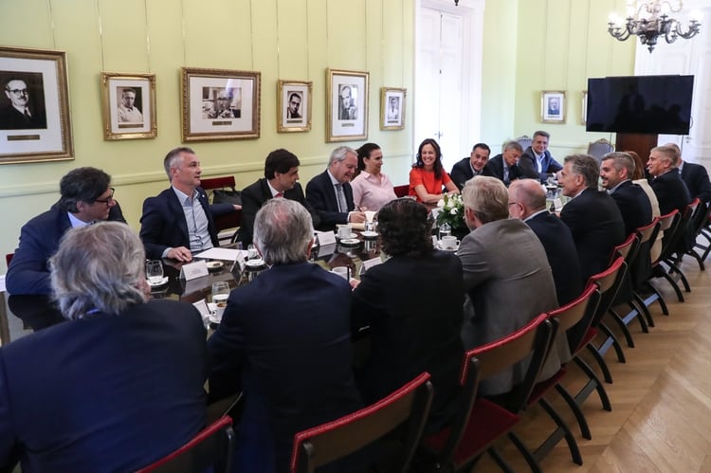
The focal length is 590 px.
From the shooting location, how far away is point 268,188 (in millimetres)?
4359

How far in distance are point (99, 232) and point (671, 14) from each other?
31.1ft

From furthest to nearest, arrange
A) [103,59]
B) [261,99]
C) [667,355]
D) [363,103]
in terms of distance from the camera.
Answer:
[363,103]
[261,99]
[103,59]
[667,355]

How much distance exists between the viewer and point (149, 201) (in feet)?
12.2

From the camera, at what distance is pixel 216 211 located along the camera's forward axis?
17.2 ft

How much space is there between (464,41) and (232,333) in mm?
8708

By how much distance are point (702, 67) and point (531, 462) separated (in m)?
7.96

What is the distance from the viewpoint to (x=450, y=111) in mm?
9594

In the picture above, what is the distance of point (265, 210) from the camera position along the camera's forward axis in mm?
2127

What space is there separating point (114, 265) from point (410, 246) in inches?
42.3

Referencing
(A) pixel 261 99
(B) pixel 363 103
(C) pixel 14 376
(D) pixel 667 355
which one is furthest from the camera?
(B) pixel 363 103

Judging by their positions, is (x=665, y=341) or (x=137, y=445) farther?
(x=665, y=341)

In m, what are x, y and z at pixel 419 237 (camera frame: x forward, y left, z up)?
(2.23, -0.24, 0.00)

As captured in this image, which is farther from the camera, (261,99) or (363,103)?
(363,103)

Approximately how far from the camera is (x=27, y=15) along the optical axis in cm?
469

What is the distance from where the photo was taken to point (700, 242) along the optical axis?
775 centimetres

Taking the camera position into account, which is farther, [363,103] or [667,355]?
[363,103]

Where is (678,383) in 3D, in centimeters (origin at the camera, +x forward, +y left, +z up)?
(383, -210, -96)

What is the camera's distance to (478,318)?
2.71 m

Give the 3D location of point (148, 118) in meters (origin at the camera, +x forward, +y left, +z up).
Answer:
(5.55, 1.96, 1.11)

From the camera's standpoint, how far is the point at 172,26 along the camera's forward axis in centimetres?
565

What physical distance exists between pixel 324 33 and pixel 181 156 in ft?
12.8

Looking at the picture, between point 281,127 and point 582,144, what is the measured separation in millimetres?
5594
